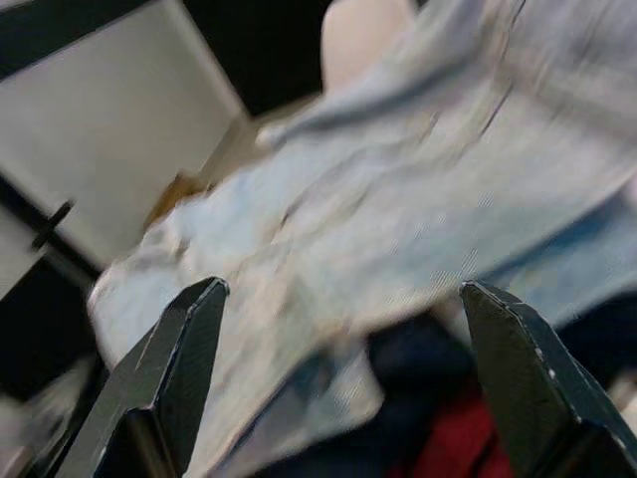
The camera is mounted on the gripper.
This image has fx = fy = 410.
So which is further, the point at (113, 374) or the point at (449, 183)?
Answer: the point at (449, 183)
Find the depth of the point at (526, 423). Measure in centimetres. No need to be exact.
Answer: around 8 centimeters
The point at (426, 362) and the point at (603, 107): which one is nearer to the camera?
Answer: the point at (426, 362)
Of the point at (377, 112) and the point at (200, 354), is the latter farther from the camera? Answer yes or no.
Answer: no
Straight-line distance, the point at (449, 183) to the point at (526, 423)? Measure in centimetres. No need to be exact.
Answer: around 13 centimeters
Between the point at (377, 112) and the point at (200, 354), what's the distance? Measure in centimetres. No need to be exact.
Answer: around 24 centimeters
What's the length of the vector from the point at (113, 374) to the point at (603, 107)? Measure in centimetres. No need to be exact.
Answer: around 21 centimeters
